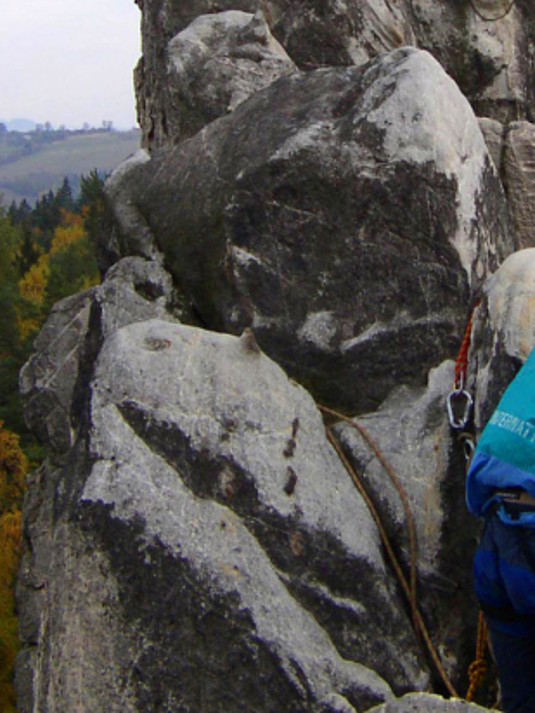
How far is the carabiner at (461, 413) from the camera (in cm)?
715.6
